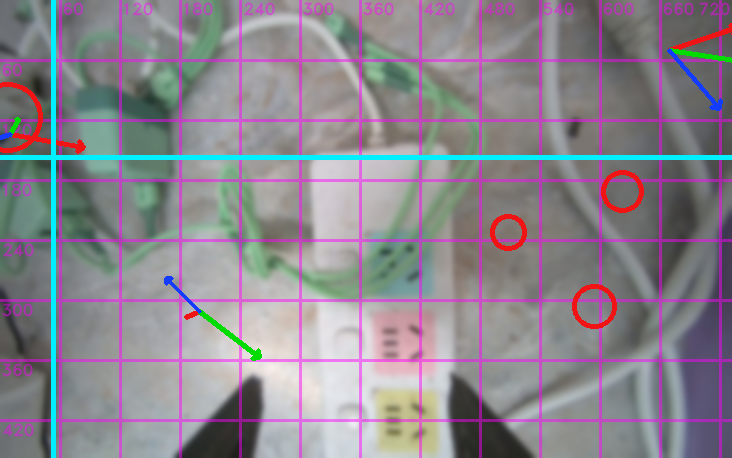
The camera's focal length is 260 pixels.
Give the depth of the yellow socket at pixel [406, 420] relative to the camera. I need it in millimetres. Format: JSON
{"value_mm": 149}

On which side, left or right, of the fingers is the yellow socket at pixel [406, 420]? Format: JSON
{"value": "right"}

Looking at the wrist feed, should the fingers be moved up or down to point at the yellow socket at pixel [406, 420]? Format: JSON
{"value": "down"}

